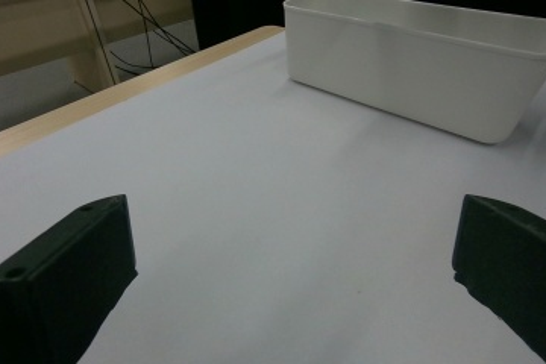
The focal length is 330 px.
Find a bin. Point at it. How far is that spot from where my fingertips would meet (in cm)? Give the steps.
Where the fingertips would meet: at (297, 200), depth ≈ 11.2 cm
Bin: at (417, 69), depth ≈ 32.2 cm
Ahead = object depth − fingertip depth = 32.2 − 11.2 = 21.0 cm
Right of the fingertips ≈ 14.0 cm
Down from the fingertips ≈ -11.8 cm
Total distance = √(ahead² + right² + down²) = √(21.0² + 14.0² + (-11.8)²) = 27.9 cm
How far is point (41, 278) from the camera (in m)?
0.06
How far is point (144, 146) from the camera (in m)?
0.34
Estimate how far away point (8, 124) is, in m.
1.64
